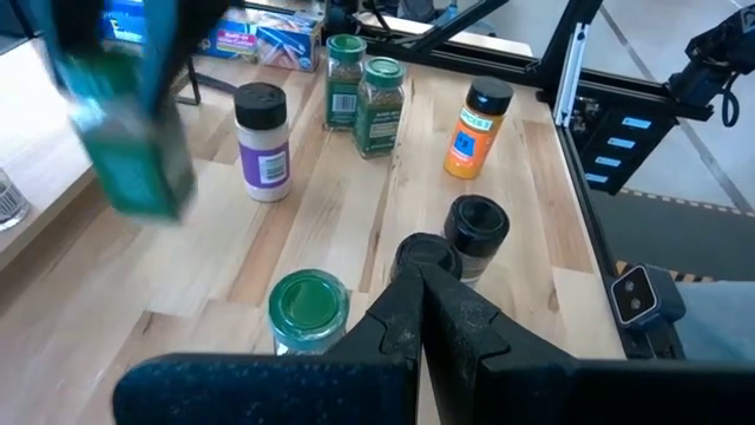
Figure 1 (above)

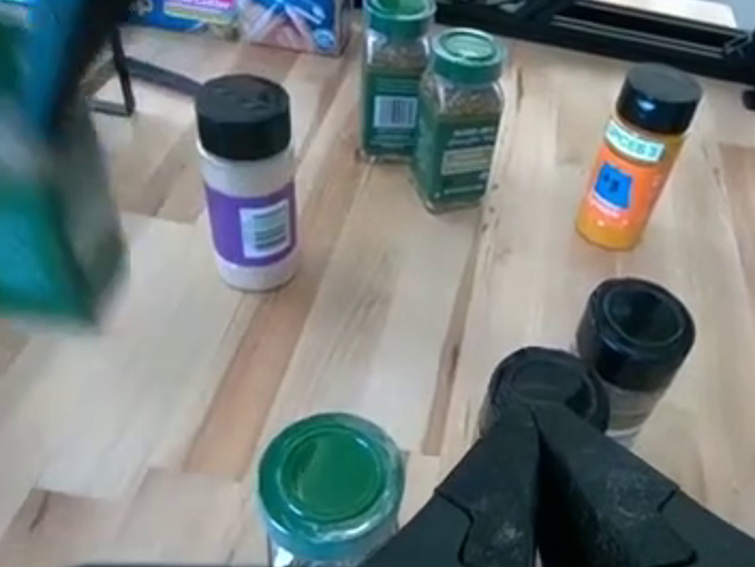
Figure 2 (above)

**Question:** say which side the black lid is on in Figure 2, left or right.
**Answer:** left

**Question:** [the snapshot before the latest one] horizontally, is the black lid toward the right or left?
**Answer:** left

